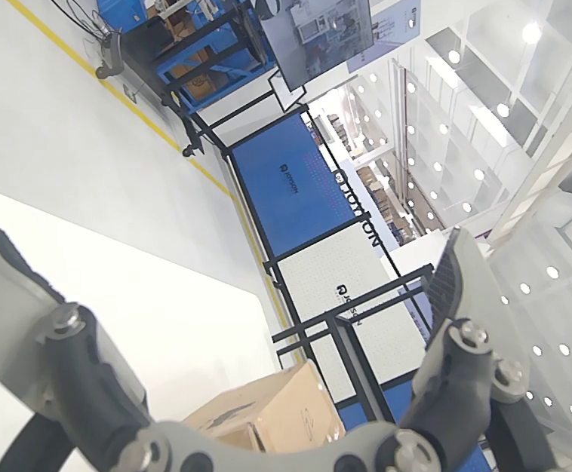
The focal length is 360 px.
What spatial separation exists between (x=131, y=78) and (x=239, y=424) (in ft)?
9.314

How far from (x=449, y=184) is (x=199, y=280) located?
5737 mm

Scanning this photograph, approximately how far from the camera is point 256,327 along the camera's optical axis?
2.957ft

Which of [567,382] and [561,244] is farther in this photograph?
[567,382]

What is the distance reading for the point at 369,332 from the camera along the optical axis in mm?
3175

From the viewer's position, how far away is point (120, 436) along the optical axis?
2.54 inches

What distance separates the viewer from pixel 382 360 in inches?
121.23

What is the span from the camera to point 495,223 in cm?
521.8

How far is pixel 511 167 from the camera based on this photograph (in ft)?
15.468

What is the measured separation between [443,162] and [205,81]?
13.280ft

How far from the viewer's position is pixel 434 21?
3.420 m

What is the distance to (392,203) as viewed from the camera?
5581 millimetres

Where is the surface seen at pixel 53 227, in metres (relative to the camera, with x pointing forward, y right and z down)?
(0.407, -0.269, -0.010)

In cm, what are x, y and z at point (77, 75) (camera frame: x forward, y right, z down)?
(190.1, -116.1, -89.0)

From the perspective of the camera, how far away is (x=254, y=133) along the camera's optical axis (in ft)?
13.267

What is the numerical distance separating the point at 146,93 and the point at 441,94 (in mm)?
3974

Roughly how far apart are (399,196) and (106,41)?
4501mm

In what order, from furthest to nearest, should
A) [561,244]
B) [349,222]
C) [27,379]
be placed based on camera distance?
[561,244] → [349,222] → [27,379]

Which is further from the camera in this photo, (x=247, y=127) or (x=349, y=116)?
(x=349, y=116)

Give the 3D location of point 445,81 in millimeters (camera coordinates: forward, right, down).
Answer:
(4695, 2123, -2056)

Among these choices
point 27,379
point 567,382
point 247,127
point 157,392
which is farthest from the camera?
point 567,382

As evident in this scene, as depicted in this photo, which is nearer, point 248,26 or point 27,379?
point 27,379

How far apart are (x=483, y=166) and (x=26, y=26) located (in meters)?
5.491
